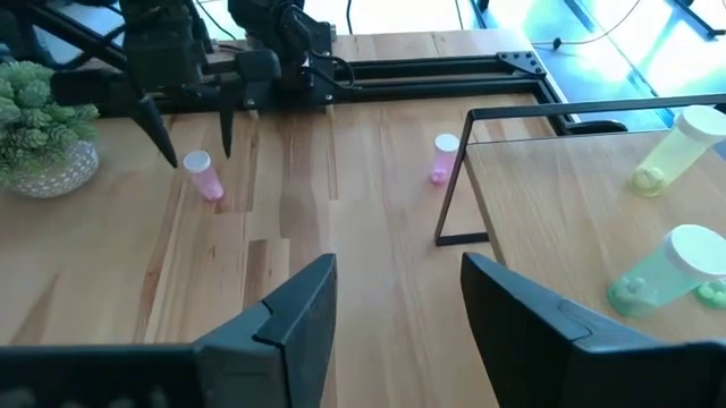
lateral delta fingertips to the yellow bottle
I need it in centimeters.
Answer:
Right 18.2cm
Should the arm shift up or down, in the image from its camera, to be aimed at the yellow bottle?
Answer:
Up
Forward distance along the tool axis, fingertips to the yellow bottle, in centimeters?
Answer:
Approximately 12.2cm
